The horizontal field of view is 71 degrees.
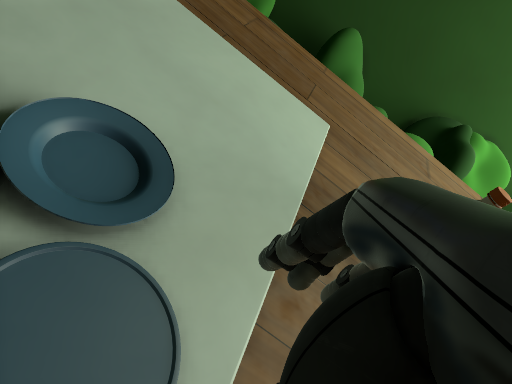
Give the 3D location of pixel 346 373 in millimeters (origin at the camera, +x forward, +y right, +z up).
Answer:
(71, 18, -36)

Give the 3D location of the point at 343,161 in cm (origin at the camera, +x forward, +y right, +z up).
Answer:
(70.9, 17.3, 6.0)

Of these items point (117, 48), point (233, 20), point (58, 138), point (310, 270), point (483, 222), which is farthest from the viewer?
point (233, 20)

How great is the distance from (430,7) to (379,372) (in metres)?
1.956

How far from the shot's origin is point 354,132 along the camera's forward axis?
0.831 metres

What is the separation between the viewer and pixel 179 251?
358 millimetres

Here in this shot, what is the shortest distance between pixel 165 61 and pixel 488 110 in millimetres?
1806

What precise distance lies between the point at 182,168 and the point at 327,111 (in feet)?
1.597

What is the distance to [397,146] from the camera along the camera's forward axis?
93.4cm

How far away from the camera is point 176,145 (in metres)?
0.451

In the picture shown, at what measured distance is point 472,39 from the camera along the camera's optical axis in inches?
65.06

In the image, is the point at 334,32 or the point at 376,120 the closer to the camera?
the point at 376,120

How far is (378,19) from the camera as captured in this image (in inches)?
67.98

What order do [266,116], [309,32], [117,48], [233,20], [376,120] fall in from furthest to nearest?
[309,32] > [376,120] > [233,20] > [266,116] > [117,48]

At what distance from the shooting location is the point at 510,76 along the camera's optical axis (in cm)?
168.4

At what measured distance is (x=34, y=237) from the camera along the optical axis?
0.954 feet

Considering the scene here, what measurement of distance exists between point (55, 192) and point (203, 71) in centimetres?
36.4

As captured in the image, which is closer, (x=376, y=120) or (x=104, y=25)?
(x=104, y=25)

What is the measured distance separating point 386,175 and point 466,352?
77.5 centimetres

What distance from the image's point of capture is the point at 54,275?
0.263m

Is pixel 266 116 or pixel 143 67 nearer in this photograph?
pixel 143 67

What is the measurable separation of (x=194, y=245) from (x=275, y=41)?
701 mm

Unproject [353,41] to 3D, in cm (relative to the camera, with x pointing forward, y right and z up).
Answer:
(164.8, 44.8, 69.1)
